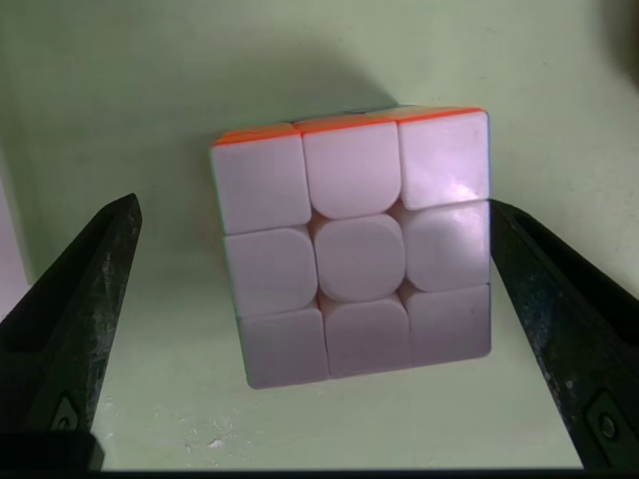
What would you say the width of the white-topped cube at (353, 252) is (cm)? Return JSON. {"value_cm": 1.9}
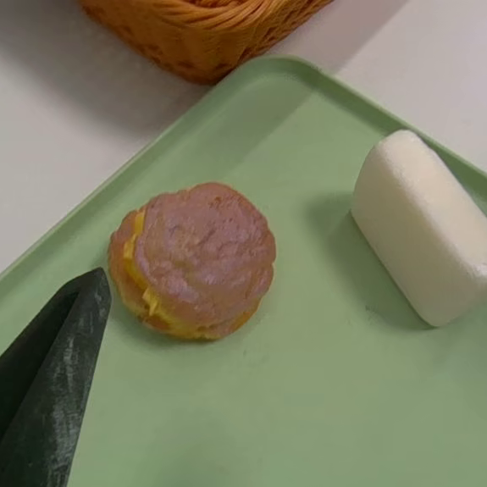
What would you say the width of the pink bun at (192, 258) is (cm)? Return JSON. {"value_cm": 7.7}
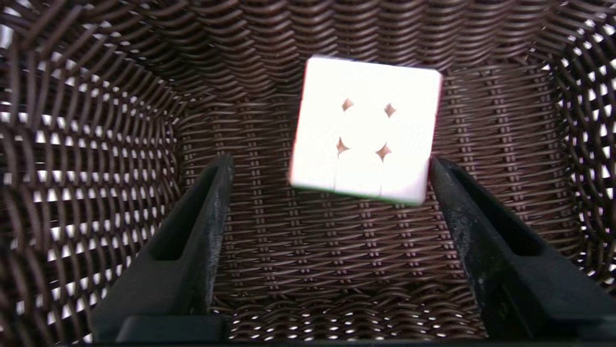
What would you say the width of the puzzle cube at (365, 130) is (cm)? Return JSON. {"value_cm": 6.2}
